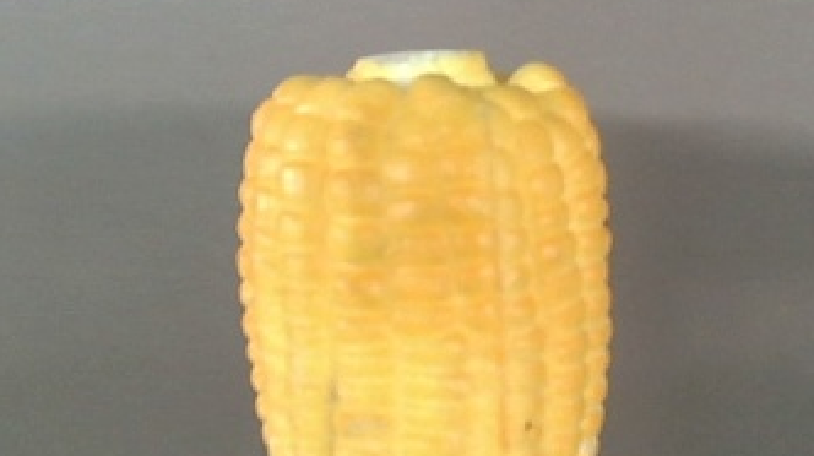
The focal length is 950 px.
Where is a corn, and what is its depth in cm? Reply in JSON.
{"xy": [425, 209], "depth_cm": 11.5}
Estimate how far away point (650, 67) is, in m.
0.232
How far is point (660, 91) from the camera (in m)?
0.233
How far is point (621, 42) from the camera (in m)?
0.232
